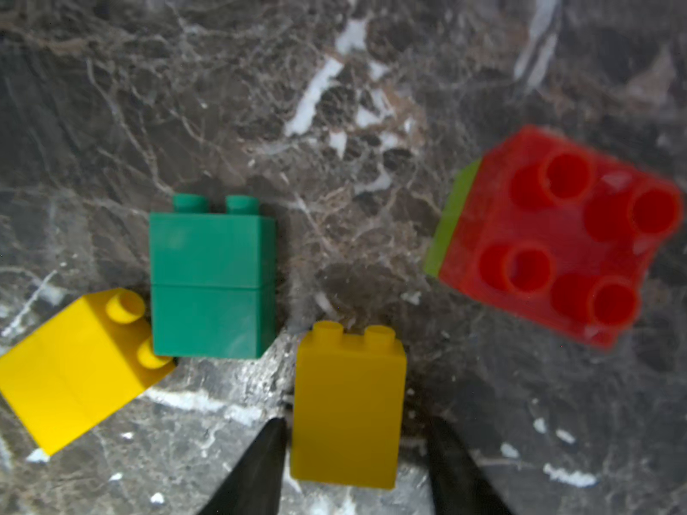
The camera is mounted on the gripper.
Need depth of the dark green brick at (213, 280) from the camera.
0.082 m from the camera.

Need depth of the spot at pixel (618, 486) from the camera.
0.095 m from the camera.

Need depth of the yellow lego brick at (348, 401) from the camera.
0.082 m from the camera.

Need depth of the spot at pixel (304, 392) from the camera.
0.084 m from the camera.

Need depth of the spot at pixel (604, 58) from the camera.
0.086 m from the camera.

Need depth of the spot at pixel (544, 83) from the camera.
0.087 m from the camera.

